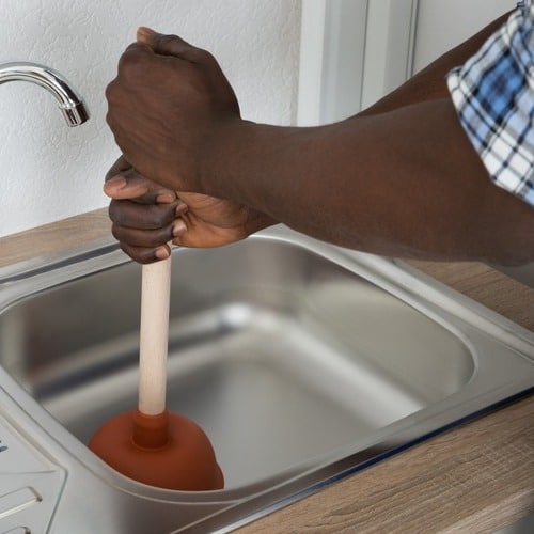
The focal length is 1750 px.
Question: How far away from the viewer does the plunger wooden handle sit?
[A] 0.8 metres
[B] 1.5 metres
[C] 2.8 metres
[D] 0.4 metres
Answer: [B]

